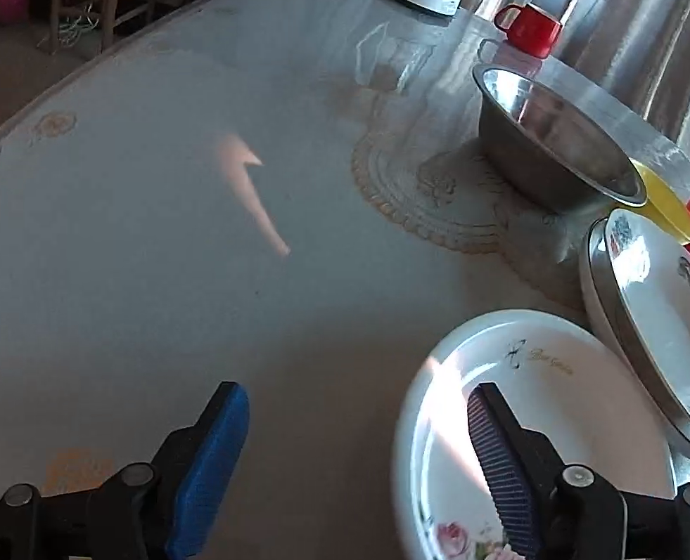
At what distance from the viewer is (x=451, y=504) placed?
136 millimetres

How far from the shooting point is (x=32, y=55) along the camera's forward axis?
1.442m

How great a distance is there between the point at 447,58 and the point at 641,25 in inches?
63.02

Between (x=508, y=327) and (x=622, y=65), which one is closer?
(x=508, y=327)

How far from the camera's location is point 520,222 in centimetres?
27.5

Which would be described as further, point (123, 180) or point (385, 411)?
point (123, 180)

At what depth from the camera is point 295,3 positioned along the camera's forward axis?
1.373 feet

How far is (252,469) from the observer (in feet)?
0.434

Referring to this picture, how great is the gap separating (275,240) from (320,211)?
0.109ft

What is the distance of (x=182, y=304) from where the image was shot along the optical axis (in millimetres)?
160

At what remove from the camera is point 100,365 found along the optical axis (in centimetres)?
13.4

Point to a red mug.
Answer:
(529, 27)

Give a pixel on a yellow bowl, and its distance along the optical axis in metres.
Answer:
(669, 203), 0.370 metres

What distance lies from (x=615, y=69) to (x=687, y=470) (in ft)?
6.128

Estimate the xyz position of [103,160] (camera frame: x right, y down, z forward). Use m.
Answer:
(-0.124, -0.060, 0.190)

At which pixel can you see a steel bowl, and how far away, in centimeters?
[557,136], 34.5 centimeters

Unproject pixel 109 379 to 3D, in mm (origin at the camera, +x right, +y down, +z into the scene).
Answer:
(-83, 35, 133)

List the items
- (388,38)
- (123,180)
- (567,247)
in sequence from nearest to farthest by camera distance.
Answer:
(123,180) < (567,247) < (388,38)

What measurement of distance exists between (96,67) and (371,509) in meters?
0.309

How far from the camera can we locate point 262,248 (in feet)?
0.624

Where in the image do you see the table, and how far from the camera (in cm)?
(115, 220), 17.2 cm
